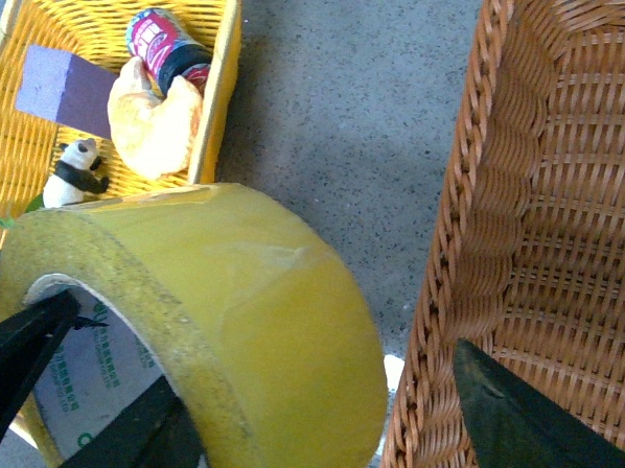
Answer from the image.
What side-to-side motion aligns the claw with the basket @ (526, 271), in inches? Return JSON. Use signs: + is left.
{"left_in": -4.7}
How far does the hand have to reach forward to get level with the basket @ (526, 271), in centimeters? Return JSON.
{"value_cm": 11.5}
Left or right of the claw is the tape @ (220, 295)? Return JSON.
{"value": "left"}
